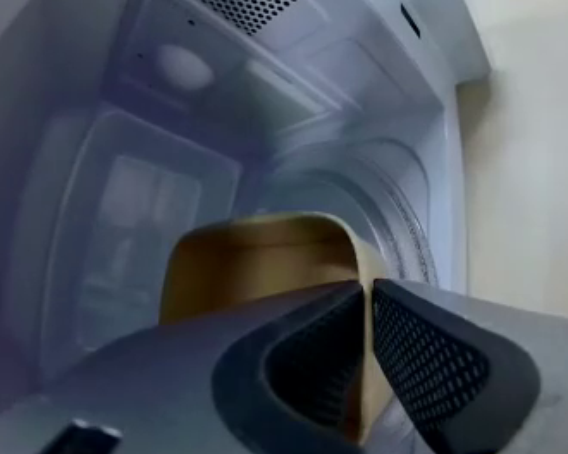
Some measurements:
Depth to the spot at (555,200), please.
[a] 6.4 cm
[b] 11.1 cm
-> b
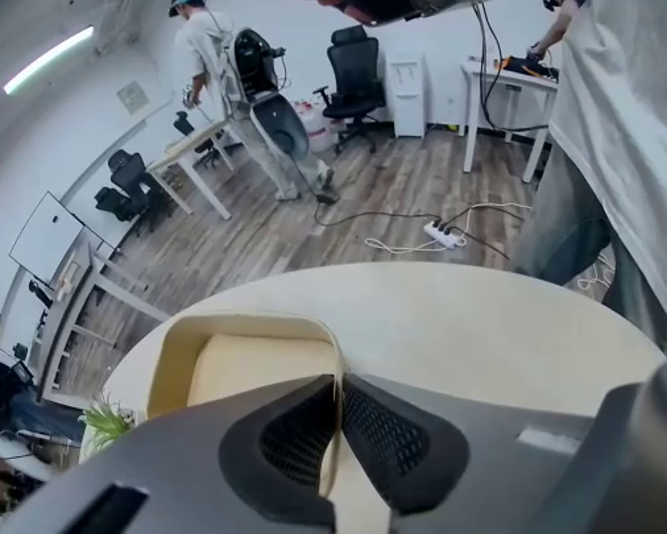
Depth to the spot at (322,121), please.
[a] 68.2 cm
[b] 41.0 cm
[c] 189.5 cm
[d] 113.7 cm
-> c
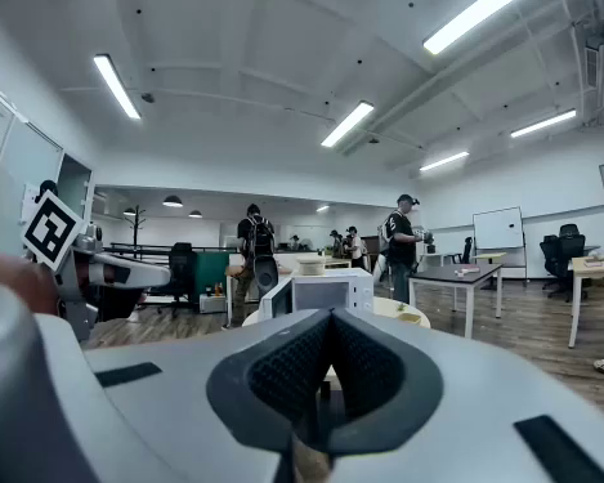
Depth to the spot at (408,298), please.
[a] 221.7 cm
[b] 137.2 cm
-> a
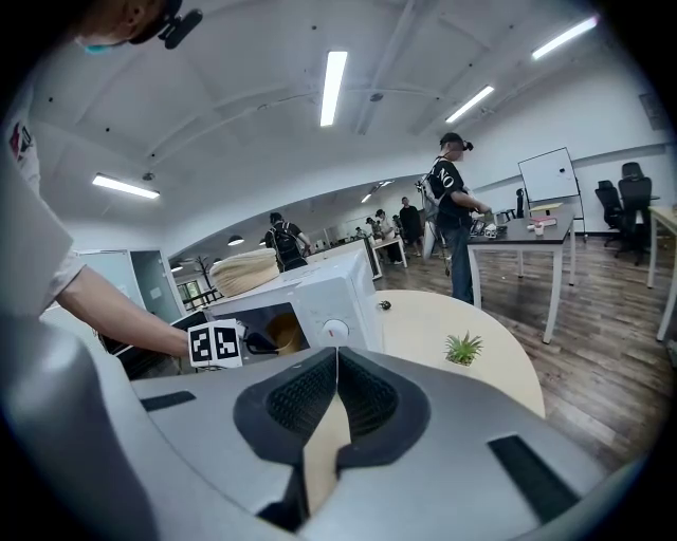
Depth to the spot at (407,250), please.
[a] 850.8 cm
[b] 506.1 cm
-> b
